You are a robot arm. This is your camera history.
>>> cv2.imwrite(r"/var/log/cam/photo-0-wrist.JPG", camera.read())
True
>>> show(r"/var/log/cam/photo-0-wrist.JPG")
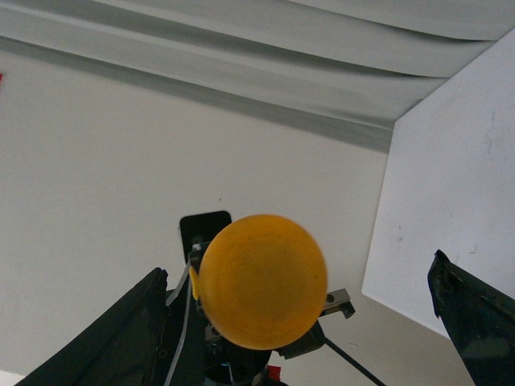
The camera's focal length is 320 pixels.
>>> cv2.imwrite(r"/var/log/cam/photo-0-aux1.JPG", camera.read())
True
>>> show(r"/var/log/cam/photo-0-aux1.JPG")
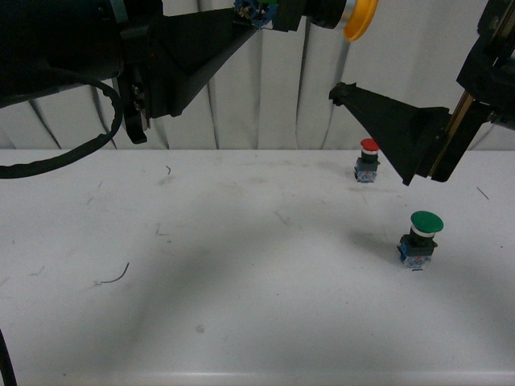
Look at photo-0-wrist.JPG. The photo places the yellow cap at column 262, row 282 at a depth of 8.7cm.
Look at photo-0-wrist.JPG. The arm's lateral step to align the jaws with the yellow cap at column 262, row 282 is 0.7cm to the left.
